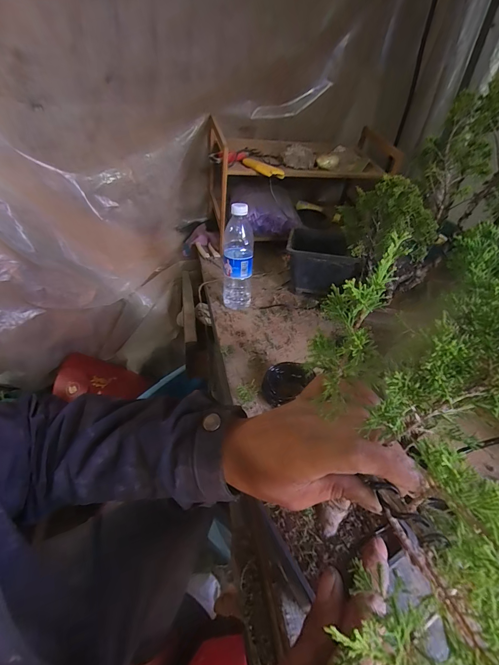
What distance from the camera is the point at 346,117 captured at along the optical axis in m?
1.03

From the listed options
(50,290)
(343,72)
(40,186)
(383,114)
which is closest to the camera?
(40,186)

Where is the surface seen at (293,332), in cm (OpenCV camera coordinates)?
(9.0, -0.2, 65.6)

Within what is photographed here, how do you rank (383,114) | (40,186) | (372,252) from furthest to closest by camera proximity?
(383,114), (40,186), (372,252)

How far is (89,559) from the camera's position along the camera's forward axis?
17.63 inches

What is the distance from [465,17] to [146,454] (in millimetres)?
1313

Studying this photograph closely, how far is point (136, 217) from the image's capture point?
0.91m

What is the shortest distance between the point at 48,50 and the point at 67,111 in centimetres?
15.1

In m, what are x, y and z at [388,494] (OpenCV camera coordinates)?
(0.092, 0.106, 0.212)

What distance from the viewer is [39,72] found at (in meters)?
0.58

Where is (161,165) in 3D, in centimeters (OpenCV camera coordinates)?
(-23.9, -45.5, 86.4)

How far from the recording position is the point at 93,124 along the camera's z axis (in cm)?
69.6

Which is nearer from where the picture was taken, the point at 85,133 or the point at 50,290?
the point at 85,133

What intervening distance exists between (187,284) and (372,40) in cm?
92.7

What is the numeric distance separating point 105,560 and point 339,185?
1.15 meters

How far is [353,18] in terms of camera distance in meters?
0.86

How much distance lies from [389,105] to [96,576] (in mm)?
1542

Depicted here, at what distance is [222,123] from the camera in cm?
89.8

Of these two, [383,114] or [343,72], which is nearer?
[343,72]

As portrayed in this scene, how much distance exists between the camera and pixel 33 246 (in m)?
0.72

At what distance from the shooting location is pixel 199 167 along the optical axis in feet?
3.13

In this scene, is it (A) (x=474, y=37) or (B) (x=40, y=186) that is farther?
(A) (x=474, y=37)

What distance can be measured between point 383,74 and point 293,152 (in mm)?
540
